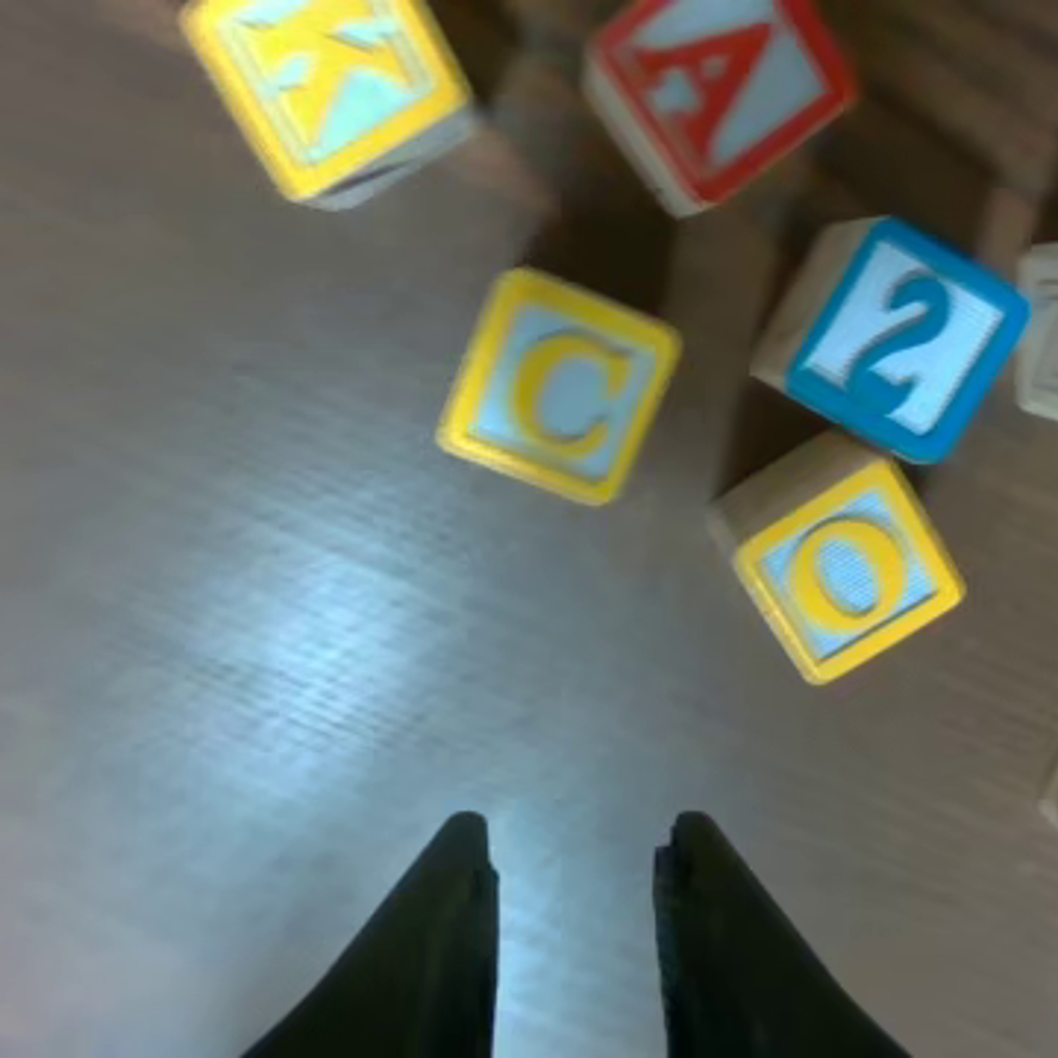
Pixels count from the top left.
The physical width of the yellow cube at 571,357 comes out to 30 mm.
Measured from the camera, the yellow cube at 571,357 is 148 mm away.
